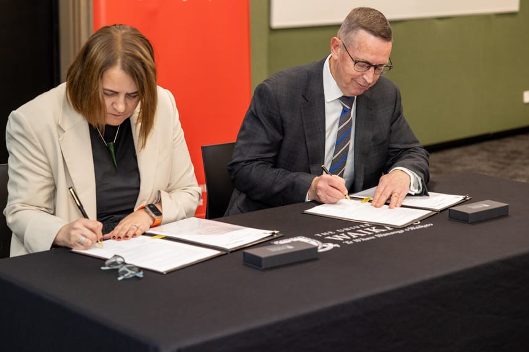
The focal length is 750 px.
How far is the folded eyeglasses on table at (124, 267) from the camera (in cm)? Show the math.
Edges: (110, 257), (142, 277)
Actual span ≈ 8.9 cm
Apparent span = √((142 − 110)² + (277 − 257)²) = 38 px
Distance from the camera = focal length × actual span / apparent span = 750 × 8.9 / 38 = 175.7 cm
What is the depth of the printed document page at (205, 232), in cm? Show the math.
Edges: (146, 231), (280, 234)
Actual span ≈ 37.9 cm
Apparent span = √((280 − 146)² + (234 − 231)²) = 134 px
Distance from the camera = focal length × actual span / apparent span = 750 × 37.9 / 134 = 212.1 cm
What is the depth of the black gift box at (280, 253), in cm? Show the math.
Edges: (242, 261), (317, 248)
Actual span ≈ 18.9 cm
Apparent span = √((317 − 242)² + (261 − 248)²) = 76 px
Distance from the camera = focal length × actual span / apparent span = 750 × 18.9 / 76 = 186.5 cm
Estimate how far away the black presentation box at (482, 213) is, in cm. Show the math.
Edges: (448, 217), (508, 206)
Actual span ≈ 19.0 cm
Apparent span = √((508 − 448)² + (217 − 206)²) = 61 px
Distance from the camera = focal length × actual span / apparent span = 750 × 19.0 / 61 = 233.6 cm
